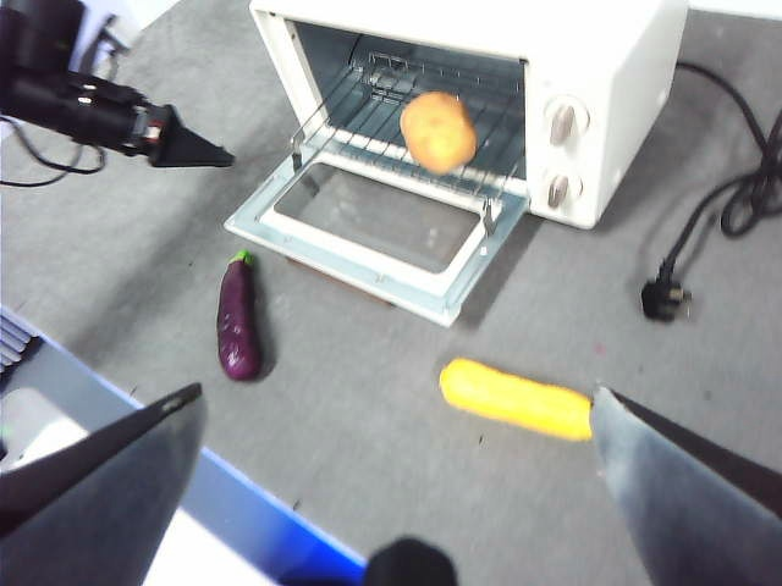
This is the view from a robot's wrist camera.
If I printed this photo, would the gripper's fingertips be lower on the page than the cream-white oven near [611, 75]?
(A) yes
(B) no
(A) yes
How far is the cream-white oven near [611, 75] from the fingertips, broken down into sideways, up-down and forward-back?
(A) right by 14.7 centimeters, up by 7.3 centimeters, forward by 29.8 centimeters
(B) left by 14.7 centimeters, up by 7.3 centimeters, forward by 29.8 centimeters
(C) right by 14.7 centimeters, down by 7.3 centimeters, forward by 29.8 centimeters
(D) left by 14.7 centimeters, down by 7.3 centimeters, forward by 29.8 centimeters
(A) right by 14.7 centimeters, up by 7.3 centimeters, forward by 29.8 centimeters
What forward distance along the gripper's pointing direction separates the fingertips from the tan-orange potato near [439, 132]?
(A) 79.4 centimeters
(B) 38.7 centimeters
(B) 38.7 centimeters
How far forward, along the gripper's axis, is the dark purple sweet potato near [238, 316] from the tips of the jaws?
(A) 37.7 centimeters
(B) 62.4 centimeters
(A) 37.7 centimeters
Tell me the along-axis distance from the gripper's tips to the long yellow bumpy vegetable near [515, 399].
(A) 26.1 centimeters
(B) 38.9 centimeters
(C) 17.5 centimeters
(A) 26.1 centimeters
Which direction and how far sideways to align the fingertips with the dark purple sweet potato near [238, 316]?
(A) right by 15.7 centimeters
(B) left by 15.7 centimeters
(B) left by 15.7 centimeters
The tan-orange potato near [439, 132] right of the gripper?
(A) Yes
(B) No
(A) Yes
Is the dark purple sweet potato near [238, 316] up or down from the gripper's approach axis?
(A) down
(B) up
(A) down
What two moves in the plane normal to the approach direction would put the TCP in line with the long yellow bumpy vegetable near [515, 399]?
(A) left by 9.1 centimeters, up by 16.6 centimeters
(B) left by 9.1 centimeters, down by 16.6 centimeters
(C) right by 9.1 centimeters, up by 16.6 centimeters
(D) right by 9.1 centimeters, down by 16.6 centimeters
(D) right by 9.1 centimeters, down by 16.6 centimeters
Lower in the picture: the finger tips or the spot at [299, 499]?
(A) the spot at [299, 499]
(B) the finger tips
(A) the spot at [299, 499]
